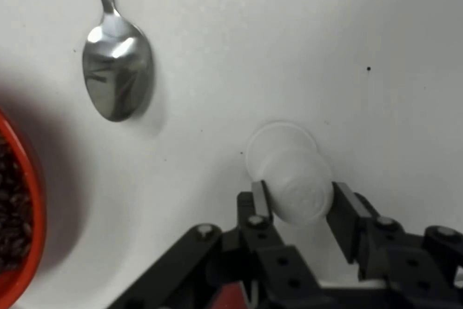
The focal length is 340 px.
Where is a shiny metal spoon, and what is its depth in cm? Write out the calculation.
Location: (117, 50)
Edge pixels: (83, 61), (151, 57)
Apparent size = sqrt((151 - 83)^2 + (61 - 57)^2) = 68 px
True size ≈ 4.0 cm
Distance = focal length * true size / apparent size = 340 * 4.0 / 68 = 20.0 cm
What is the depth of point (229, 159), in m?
0.219
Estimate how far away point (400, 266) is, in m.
0.096
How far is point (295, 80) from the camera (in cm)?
20.7
